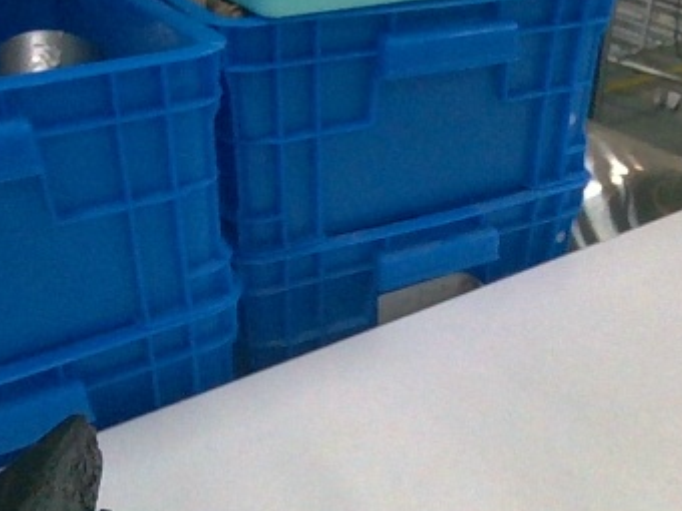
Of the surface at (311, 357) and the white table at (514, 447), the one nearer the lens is the white table at (514, 447).
